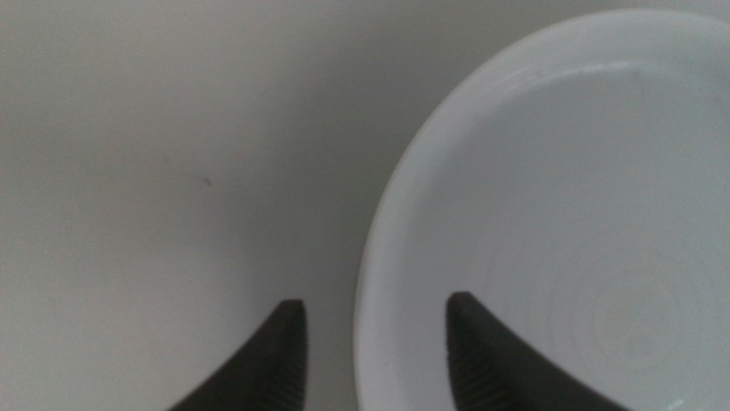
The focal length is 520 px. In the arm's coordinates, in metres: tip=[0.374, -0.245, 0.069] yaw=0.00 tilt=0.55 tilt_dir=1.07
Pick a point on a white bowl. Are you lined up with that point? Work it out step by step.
White bowl: at (553, 211)
Where the gripper would land: (342, 322)
Gap right in the picture: about 0.071 m
Gap up in the picture: about 0.033 m
Picture right, in the arm's axes = (cos(yaw), sin(yaw)) = (cos(0.00), sin(0.00)) = (1.000, 0.000)
Picture up, in the arm's axes = (-sin(yaw), cos(yaw)) = (0.000, 1.000)
Move = gap right * picture right + gap up * picture up = 0.071 * (1.000, 0.000) + 0.033 * (0.000, 1.000) = (0.071, 0.033) m
Goal = tip + move = (0.374, -0.245) + (0.071, 0.033) = (0.445, -0.212) m
Distance to move = sqrt(0.071^2 + 0.033^2) = 0.078 m
Lined up (within 0.02 m)? 0.078 >= 0.02, so no
